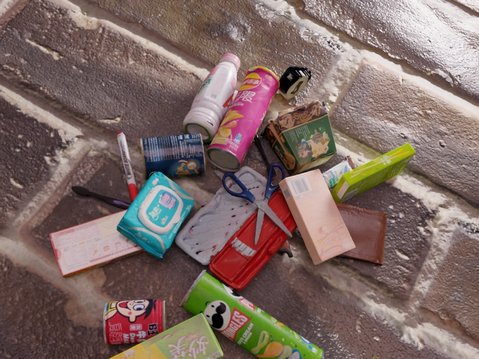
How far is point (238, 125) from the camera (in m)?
0.93
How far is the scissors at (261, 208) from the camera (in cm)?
89.5
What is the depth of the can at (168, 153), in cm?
92.8
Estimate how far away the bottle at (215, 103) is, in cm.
100.1
